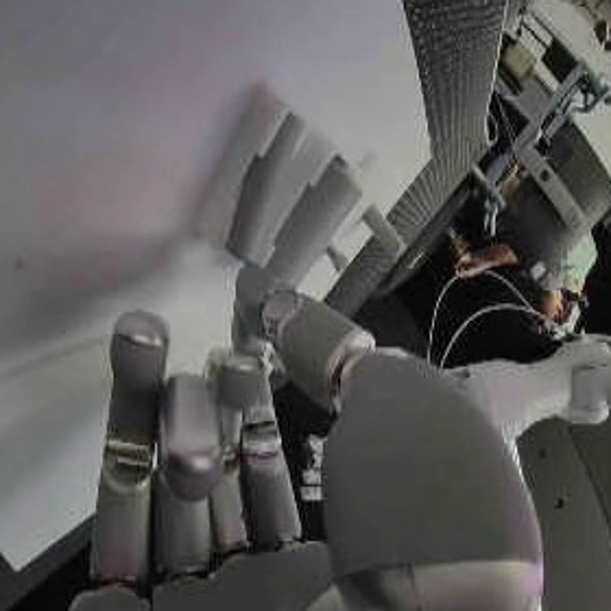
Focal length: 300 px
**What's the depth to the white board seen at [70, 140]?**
58 mm.

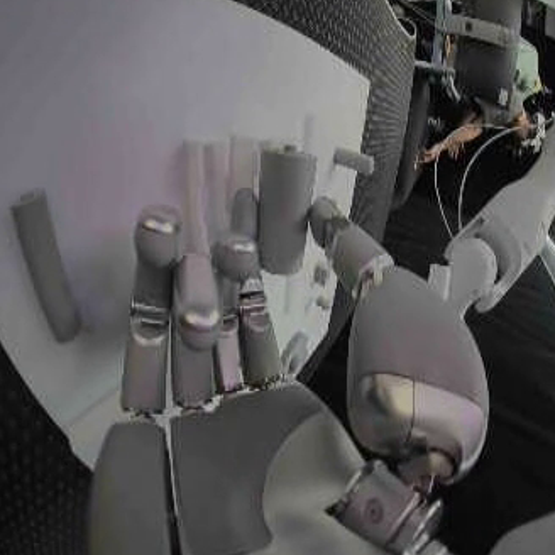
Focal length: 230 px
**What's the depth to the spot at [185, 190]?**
113 mm.

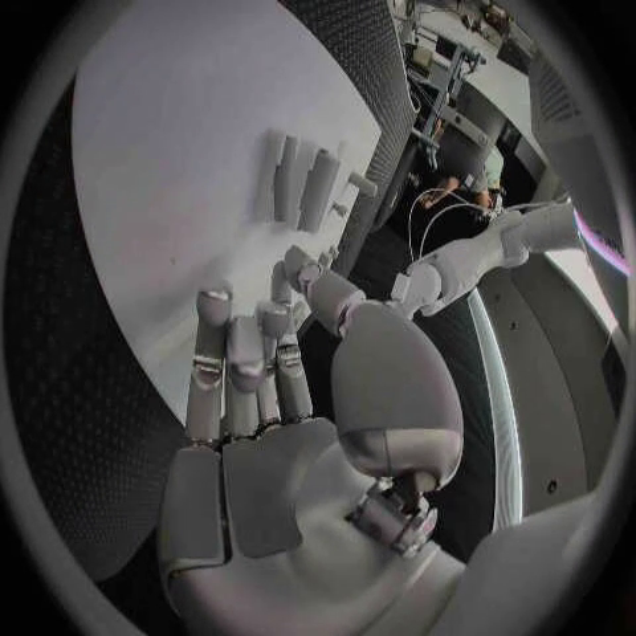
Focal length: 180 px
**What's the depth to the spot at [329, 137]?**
144 mm.

